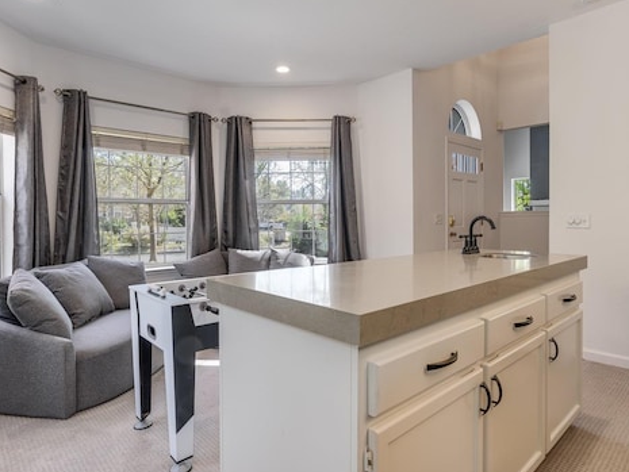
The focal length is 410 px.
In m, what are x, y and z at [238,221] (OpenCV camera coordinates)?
(-0.87, -0.18, 4.73)

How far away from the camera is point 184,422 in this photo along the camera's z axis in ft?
6.52

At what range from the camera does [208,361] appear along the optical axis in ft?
10.8

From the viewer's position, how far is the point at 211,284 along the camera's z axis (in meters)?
1.36

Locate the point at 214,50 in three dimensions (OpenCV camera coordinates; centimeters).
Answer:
(-92, -171, 373)

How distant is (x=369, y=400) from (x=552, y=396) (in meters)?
1.34

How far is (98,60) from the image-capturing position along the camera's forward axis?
3.91 metres

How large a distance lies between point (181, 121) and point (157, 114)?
0.88 feet

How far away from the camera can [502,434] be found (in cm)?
147

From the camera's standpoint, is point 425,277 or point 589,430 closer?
point 425,277

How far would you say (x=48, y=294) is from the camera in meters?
2.73

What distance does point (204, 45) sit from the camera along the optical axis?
3.60 metres

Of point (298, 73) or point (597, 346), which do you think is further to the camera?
point (298, 73)

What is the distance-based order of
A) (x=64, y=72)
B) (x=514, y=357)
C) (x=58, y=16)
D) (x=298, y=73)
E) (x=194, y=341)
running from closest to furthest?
(x=514, y=357), (x=194, y=341), (x=58, y=16), (x=64, y=72), (x=298, y=73)

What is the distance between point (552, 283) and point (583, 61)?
2.29m

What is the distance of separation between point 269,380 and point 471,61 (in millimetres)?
4971

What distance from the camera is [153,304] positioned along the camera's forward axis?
6.96 ft

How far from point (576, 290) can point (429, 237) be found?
245 cm

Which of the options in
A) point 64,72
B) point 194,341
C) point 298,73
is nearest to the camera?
point 194,341

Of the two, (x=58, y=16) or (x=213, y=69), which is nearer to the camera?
(x=58, y=16)

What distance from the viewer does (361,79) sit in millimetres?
4605

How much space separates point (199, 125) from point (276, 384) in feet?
12.8

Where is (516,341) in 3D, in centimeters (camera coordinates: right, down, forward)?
(76, 39, 155)
